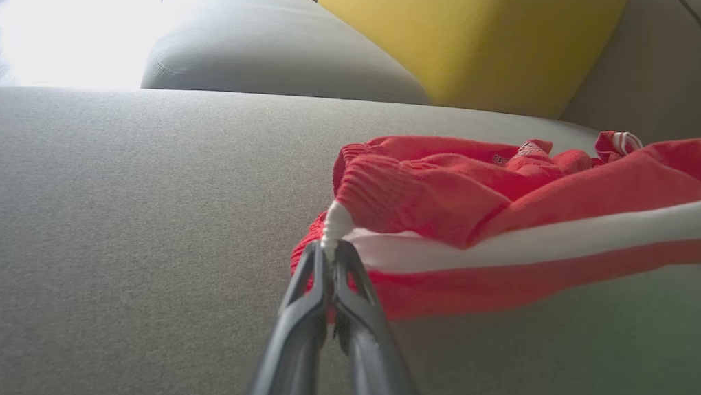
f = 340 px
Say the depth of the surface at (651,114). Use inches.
26.2 in
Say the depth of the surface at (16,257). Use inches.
6.4 in
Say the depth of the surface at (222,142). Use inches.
11.3 in
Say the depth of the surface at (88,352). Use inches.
5.6 in
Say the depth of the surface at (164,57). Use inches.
21.3 in
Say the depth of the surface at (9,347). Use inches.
5.2 in
